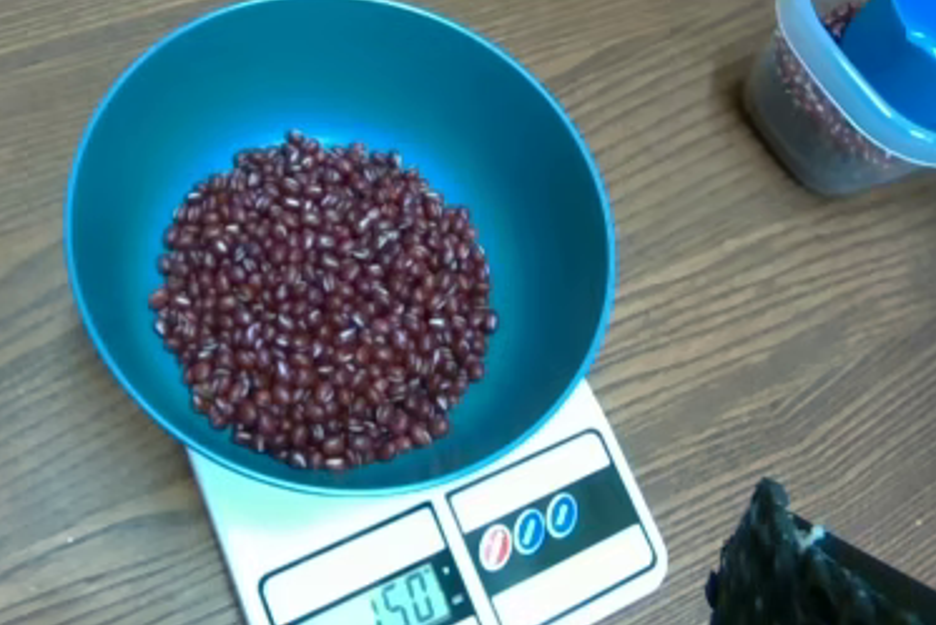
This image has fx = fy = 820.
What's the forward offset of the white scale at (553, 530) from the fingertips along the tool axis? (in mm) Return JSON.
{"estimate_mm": 153}
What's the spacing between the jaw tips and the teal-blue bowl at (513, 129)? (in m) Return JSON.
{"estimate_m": 0.217}
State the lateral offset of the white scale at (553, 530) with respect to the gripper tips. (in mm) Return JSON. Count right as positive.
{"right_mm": 74}
